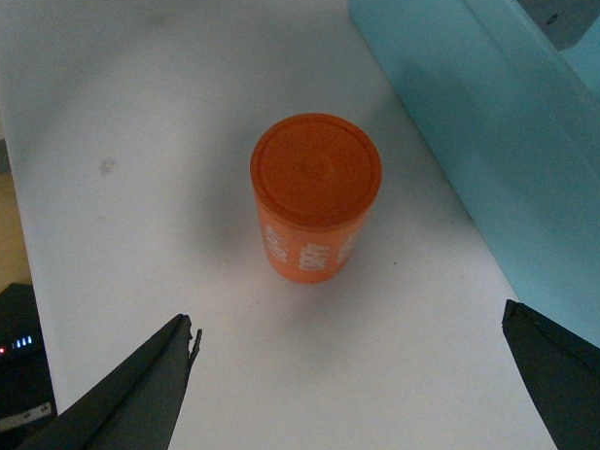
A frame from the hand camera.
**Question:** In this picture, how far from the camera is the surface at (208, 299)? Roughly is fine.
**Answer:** 19 centimeters

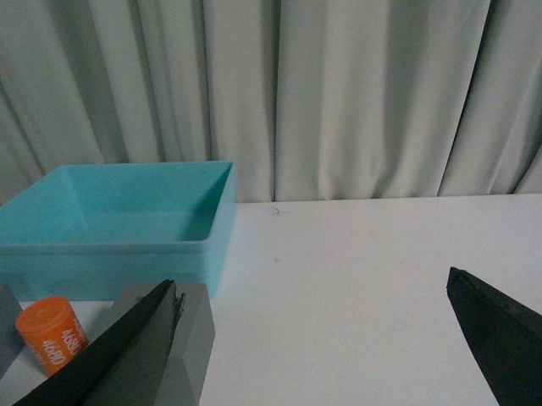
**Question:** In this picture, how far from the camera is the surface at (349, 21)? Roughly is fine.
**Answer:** 49 centimeters

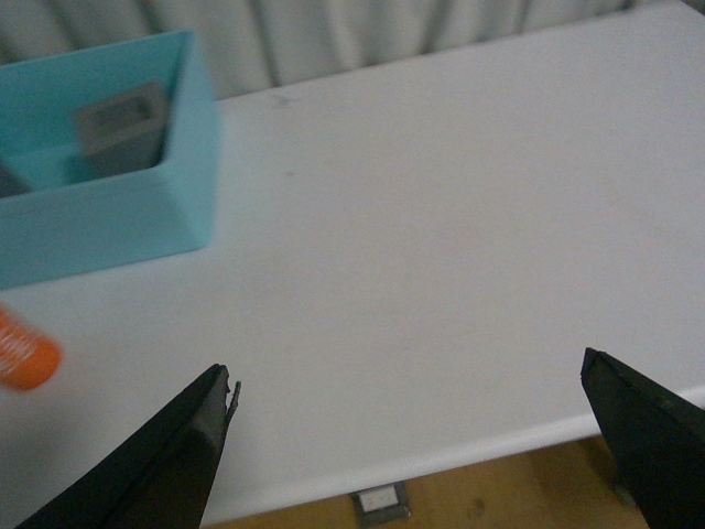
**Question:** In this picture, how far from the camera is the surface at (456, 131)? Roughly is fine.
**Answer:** 49 centimeters

